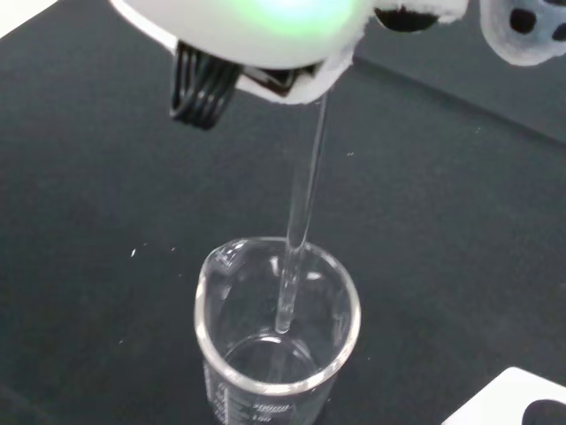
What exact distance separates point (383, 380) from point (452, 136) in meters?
0.20

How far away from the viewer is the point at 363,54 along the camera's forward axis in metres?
0.47

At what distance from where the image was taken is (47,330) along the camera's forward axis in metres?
0.31

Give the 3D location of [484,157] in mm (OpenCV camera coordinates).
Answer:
(149, -42, 409)

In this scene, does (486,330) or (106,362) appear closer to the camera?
(106,362)

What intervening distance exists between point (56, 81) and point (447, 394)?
35.8 cm

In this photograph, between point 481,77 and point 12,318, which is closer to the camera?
point 12,318

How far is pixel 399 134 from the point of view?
41.7cm

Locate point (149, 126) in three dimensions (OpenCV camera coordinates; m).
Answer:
(-0.102, -0.065, 0.404)

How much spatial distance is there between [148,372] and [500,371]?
19.9cm

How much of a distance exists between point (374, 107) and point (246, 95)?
4.04 inches

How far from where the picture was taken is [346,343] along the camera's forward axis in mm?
212

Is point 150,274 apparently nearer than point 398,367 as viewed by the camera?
No

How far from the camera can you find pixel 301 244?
0.24 metres

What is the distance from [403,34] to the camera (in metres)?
0.49

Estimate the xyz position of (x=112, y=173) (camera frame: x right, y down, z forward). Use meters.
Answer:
(-0.119, -0.027, 0.375)

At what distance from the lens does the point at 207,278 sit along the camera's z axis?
0.750 ft

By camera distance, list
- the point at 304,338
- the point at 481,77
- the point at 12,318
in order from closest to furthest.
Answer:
the point at 304,338, the point at 12,318, the point at 481,77

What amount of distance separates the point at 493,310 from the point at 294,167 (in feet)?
0.53

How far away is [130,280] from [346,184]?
0.16 m

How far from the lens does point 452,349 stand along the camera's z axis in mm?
318

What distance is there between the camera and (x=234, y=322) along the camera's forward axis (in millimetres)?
276

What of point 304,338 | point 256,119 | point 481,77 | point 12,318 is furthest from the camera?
point 481,77
